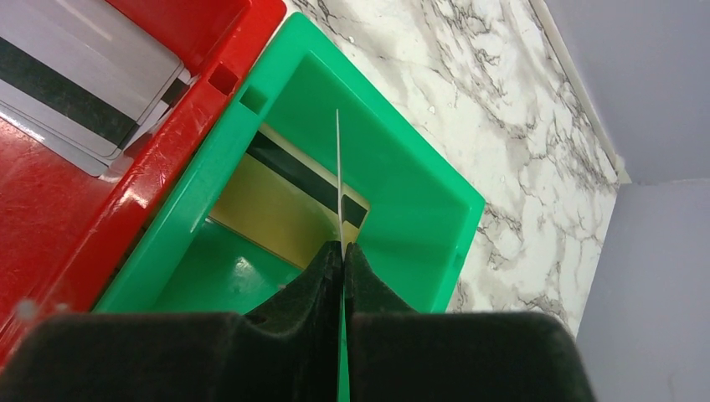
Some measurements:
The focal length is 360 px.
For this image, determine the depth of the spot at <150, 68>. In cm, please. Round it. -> 15 cm
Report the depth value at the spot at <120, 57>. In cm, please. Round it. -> 14 cm
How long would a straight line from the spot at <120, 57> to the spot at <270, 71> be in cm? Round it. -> 8 cm
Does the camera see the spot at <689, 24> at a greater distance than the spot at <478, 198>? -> yes
